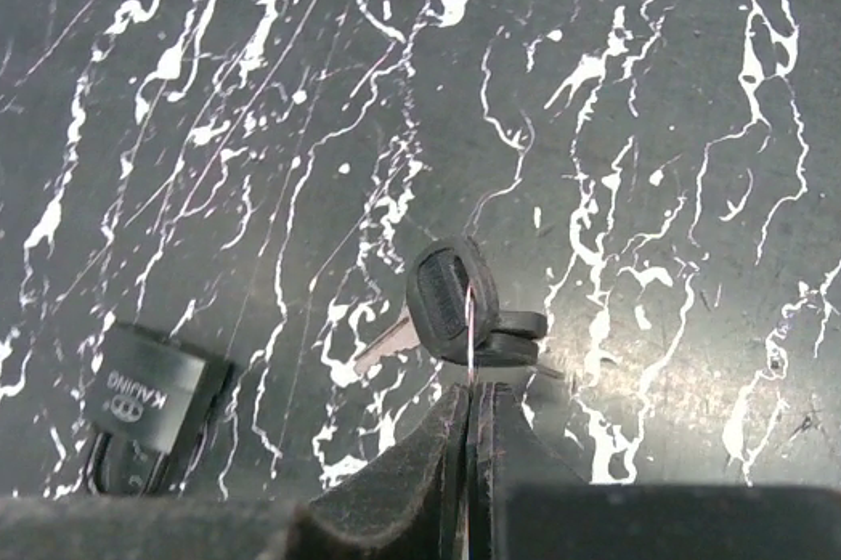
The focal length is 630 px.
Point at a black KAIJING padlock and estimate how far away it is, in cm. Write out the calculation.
Pixel: (154, 390)
Endpoints: (88, 397), (195, 439)
Span in the image = √((195 - 88)² + (439 - 397)²) = 115 px
Actual span ≈ 5.3 cm
Distance from the camera = focal length · actual span / span in the image = 630 · 5.3 / 115 = 29.0 cm
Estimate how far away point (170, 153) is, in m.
0.34
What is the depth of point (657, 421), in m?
0.28
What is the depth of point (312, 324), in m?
0.31
